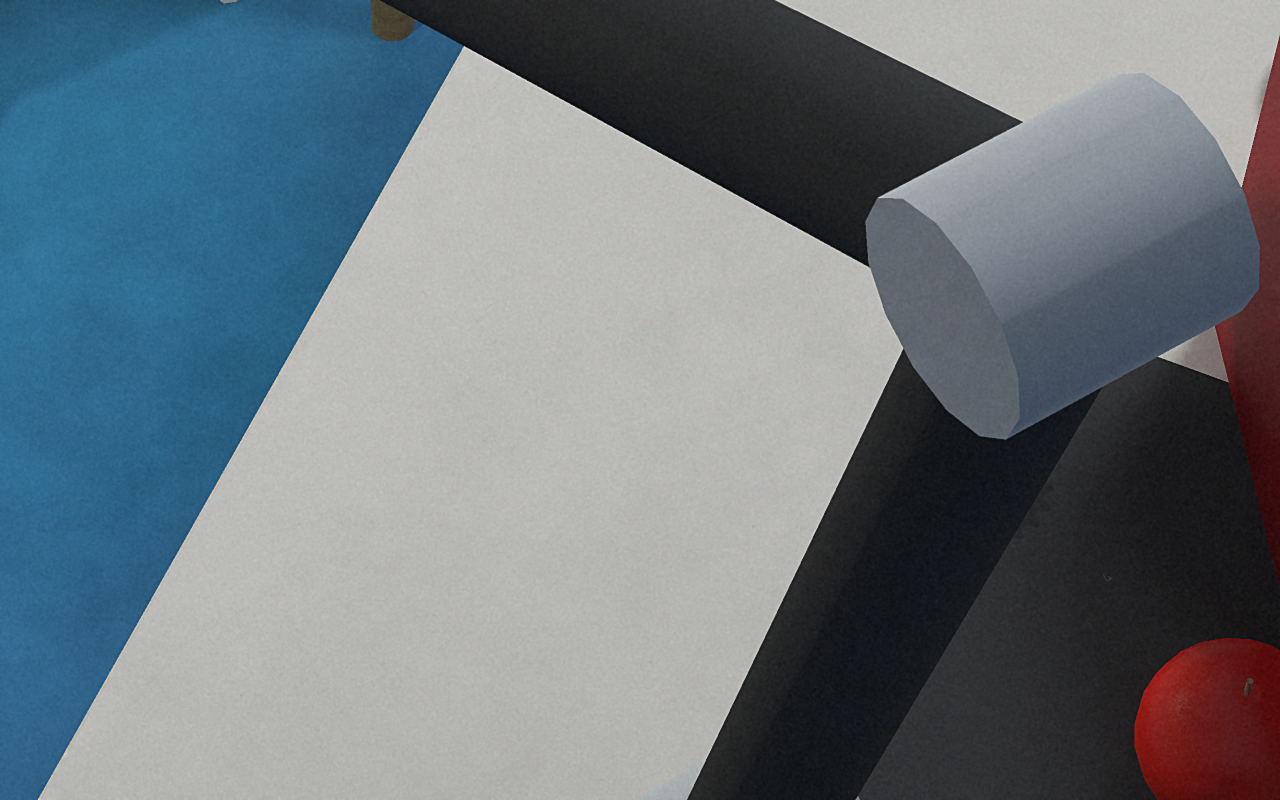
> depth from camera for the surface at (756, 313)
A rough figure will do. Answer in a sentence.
From the lens, the surface at (756, 313) is about 1.9m away.
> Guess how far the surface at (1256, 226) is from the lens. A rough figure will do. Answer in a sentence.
Relative to the camera, the surface at (1256, 226) sits at a depth of 1.8m.
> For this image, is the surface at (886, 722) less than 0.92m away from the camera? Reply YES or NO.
NO
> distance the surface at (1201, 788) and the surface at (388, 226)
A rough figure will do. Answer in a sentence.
The real-world distance between the surface at (1201, 788) and the surface at (388, 226) is approximately 0.4m.
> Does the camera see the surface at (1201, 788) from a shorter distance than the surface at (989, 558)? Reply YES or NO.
NO
